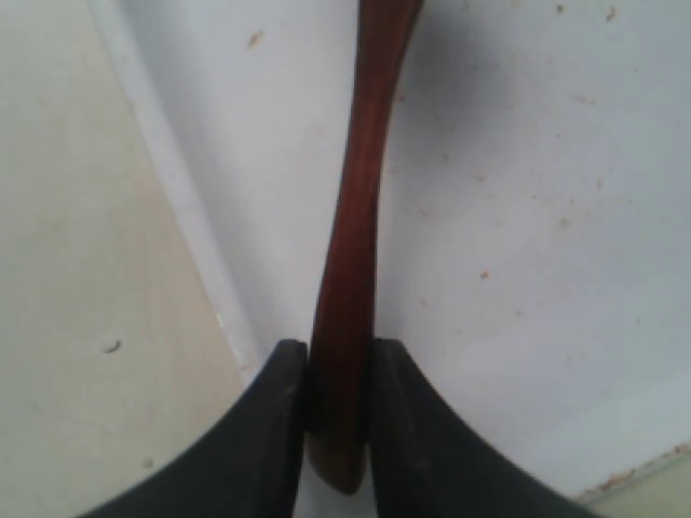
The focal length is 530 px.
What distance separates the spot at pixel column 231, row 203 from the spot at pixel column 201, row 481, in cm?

Just about 8 cm.

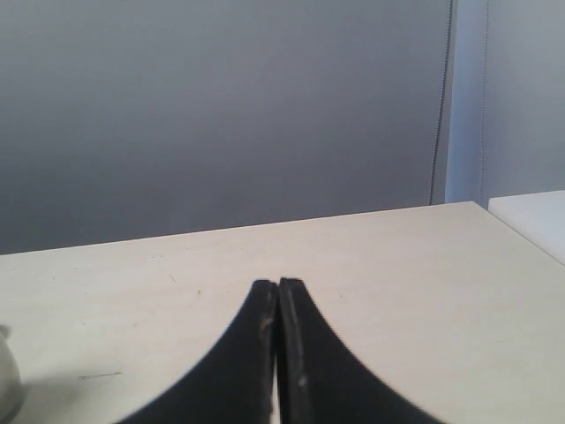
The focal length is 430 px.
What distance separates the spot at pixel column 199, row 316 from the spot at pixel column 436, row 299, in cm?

Just about 27 cm.

